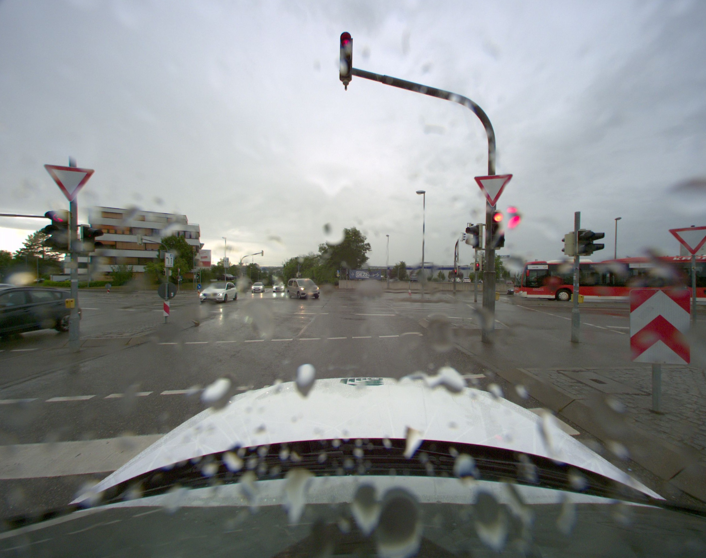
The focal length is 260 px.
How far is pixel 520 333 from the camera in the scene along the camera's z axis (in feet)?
24.9

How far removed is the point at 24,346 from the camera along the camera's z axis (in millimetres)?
6646

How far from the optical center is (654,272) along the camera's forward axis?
1881 cm

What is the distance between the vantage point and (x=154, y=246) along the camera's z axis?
58376mm

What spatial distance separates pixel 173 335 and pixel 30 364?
3.81 meters

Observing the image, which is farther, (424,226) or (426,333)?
(424,226)

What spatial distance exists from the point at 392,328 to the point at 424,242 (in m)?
13.4

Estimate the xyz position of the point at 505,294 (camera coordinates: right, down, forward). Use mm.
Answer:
(16082, 1804, 28834)

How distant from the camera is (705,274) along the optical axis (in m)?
18.4

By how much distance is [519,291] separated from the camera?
2048 centimetres

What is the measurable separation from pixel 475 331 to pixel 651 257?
1940 cm

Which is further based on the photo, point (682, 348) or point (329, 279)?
point (329, 279)

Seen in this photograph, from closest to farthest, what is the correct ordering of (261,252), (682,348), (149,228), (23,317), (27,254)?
(682,348) → (23,317) → (261,252) → (149,228) → (27,254)

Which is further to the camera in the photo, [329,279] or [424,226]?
[329,279]

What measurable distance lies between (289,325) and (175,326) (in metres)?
3.65

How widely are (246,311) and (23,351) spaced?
26.6 ft

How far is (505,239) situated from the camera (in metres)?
6.23

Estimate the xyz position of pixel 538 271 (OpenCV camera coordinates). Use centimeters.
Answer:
(1344, -43, 1969)

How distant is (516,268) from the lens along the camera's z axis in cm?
2221

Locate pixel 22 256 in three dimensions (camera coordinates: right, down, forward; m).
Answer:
(-94.52, -5.74, 74.37)

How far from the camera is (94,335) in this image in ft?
23.2

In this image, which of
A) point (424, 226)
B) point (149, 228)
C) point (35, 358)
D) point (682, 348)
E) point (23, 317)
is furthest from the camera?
point (149, 228)

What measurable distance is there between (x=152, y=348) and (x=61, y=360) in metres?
3.38
